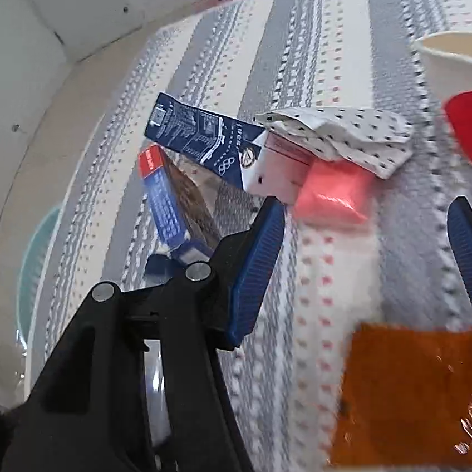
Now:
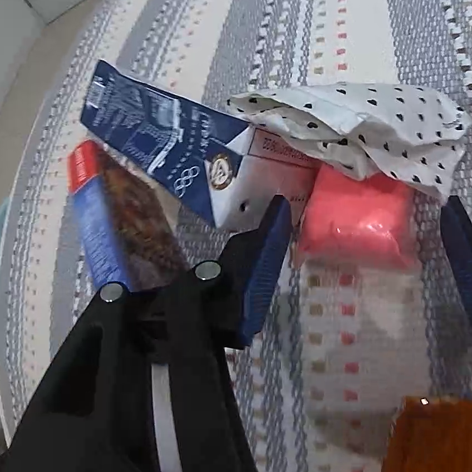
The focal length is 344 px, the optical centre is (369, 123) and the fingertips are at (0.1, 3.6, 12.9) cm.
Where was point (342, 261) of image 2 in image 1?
[326, 227]
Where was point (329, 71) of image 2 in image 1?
[326, 103]
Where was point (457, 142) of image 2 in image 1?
[405, 145]
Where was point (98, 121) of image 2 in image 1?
[160, 134]
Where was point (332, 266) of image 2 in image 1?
[318, 229]
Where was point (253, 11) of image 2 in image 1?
[273, 60]
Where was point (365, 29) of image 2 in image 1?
[353, 73]
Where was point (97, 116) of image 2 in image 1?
[159, 131]
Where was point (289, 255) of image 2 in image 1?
[290, 223]
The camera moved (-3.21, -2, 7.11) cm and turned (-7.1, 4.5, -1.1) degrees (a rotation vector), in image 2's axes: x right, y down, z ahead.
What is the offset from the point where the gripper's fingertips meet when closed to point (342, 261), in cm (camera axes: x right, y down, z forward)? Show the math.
Match in image 1: (326, 227)
Lens distortion: small
With the camera's turn undone = (326, 227) rotated by (7.1, -4.5, 1.1) degrees = (298, 182)
Disparity in y = 182 - 261 = -79 px
Pixels from centre = 182 - 123 = 59 px
Depth = (focal length · move down - pixels from centre · move ahead) / disparity = (344 · (-2) - 59 · 7.11) / (-79) = (-688 - 419.49) / (-79) = -1107.49 / (-79) = 14.0 cm
Right of the camera ≈ -1.2 cm
Down from the camera ≈ 6.1 cm
From the fingertips = (right, down, depth) - fingertips = (-1.2, 6.1, 14.0) - (0.1, 3.6, 12.9) = (-1.3, 2.5, 1.1) cm
Would closing now pinch that exact spot? no
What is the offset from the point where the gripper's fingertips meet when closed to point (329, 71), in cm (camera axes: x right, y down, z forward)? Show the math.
Match in image 1: (326, 103)
Lens distortion: small
With the camera's turn undone = (326, 103) rotated by (7.1, -4.5, 1.1) degrees = (298, 58)
Disparity in x = 298 - 329 = -31 px
Pixels from centre = 298 - 369 = -71 px
Depth = (focal length · move right - pixels from centre · move ahead) / disparity = (344 · (-3.21) - (-71) · 7.11) / (-31) = (-1104.24 - (-504.81)) / (-31) = -599.43 / (-31) = 19.3 cm
Right of the camera = (x - centre x) · depth / focal length = (329 - 369) · 19.3 / 344 = -2.2 cm
Down from the camera = (y - centre y) · depth / focal length = (71 - 123) · 19.3 / 344 = -2.9 cm
From the fingertips = (right, down, depth) - fingertips = (-2.2, -2.9, 19.3) - (0.1, 3.6, 12.9) = (-2.3, -6.5, 6.4) cm
Would closing now pinch that exact spot? no
